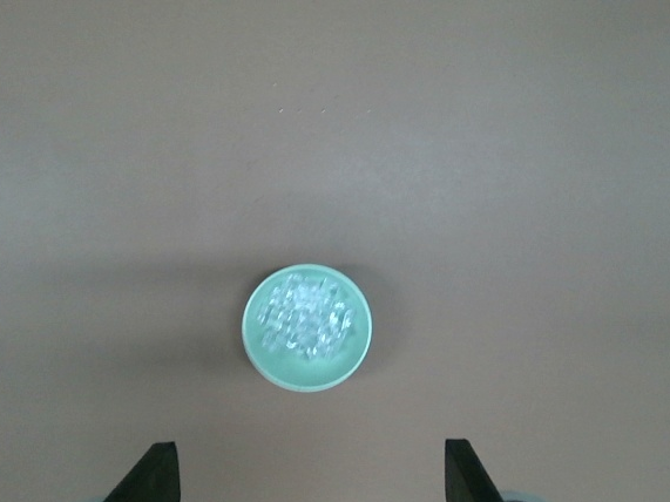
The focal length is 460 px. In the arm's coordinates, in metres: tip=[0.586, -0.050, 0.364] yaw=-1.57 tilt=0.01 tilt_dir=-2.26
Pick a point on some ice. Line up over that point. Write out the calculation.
Ice: pixel (305, 317)
Spot straight below the gripper: (325, 299)
Gap right in the picture ≈ -0.022 m
Gap up in the picture ≈ -0.019 m
Picture right, in the arm's axes = (cos(yaw), sin(yaw)) = (cos(-1.57), sin(-1.57)) = (0.001, -1.000)
Picture up, in the arm's axes = (-sin(yaw), cos(yaw)) = (1.000, 0.001)
Move = gap right × picture right + gap up × picture up = -0.022 × (0.001, -1.000) + (-0.019) × (1.000, 0.001) = (-0.019, 0.022) m
New position = tip + move = (0.586, -0.050) + (-0.019, 0.022) = (0.567, -0.028) m
Distance to move = √((-0.019)² + 0.022²) = 0.029 m
Lined up already (within 0.02 m)? 0.029 ≥ 0.02, so no
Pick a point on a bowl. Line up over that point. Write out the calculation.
Bowl: pixel (263, 352)
Spot straight below the gripper: (325, 299)
Gap right in the picture ≈ -0.068 m
Gap up in the picture ≈ -0.055 m
Picture right, in the arm's axes = (cos(yaw), sin(yaw)) = (cos(-1.57), sin(-1.57)) = (0.001, -1.000)
Picture up, in the arm's axes = (-sin(yaw), cos(yaw)) = (1.000, 0.001)
Move = gap right × picture right + gap up × picture up = -0.068 × (0.001, -1.000) + (-0.055) × (1.000, 0.001) = (-0.055, 0.068) m
New position = tip + move = (0.586, -0.050) + (-0.055, 0.068) = (0.531, 0.018) m
Distance to move = √((-0.055)² + 0.068²) = 0.087 m
Lined up already (within 0.02 m)? 0.087 ≥ 0.02, so no
